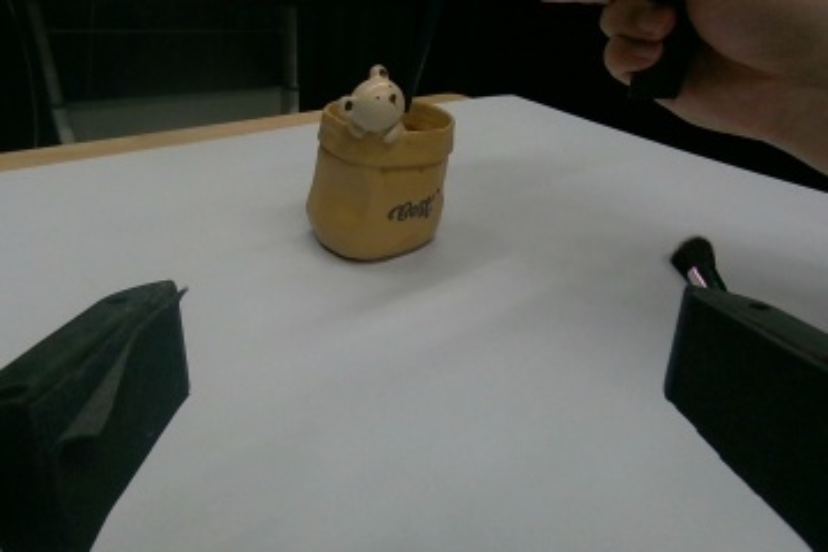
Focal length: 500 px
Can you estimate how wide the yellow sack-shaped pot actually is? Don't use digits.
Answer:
seven centimetres
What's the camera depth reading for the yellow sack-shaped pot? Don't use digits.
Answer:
twenty-seven centimetres
